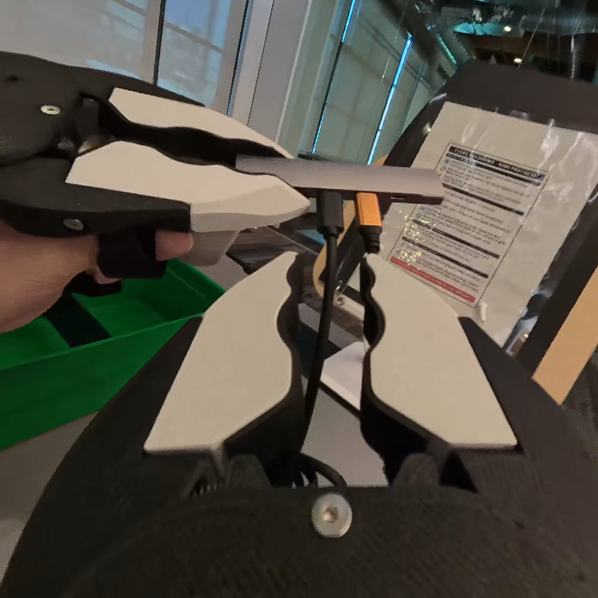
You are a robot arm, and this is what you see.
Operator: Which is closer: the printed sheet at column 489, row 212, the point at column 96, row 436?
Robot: point at column 96, row 436
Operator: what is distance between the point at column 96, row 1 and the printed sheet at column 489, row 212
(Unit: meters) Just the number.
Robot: 2.992
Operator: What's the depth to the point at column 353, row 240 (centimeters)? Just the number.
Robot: 47.3
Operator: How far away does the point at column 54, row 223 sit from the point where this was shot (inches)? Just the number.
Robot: 4.9
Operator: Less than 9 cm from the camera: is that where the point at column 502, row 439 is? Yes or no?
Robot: Yes.
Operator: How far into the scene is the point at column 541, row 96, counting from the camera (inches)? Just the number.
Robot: 16.0
